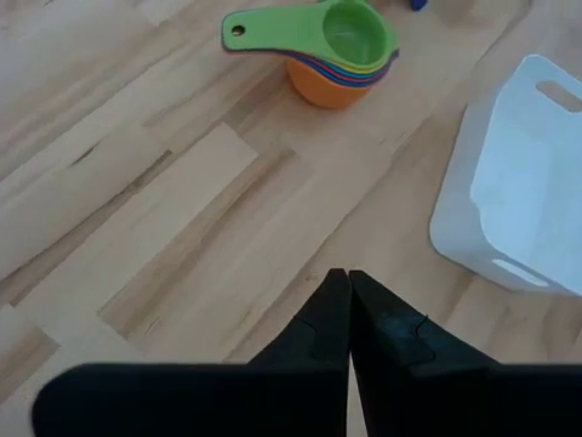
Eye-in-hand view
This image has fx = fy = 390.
**Question:** Estimate how far from the lens the spot at pixel (388, 114) is. No need to be exact. Spell it out.
**Answer:** Thirty-eight centimetres.

**Question:** depth from camera for the spot at pixel (30, 200)
No need to be exact. Spell it out.
**Answer:** Twenty-nine centimetres.

**Question:** Could you check which is nearer to the camera, the spot at pixel (40, 289) or the spot at pixel (203, 91)?
**Answer:** The spot at pixel (40, 289).

**Question:** How far is the spot at pixel (532, 123) from where the picture was taken? No need to be exact. Spell it out.
**Answer:** Forty-one centimetres.

**Question:** Measure how far the spot at pixel (30, 200) and the spot at pixel (532, 123) are from each other. No need to be exact. Spell it out.
**Answer:** Forty-seven centimetres.

**Question:** Tell me the distance from the viewpoint to the spot at pixel (279, 312). No need to be exact. Spell it out.
**Answer:** Thirty-two centimetres.

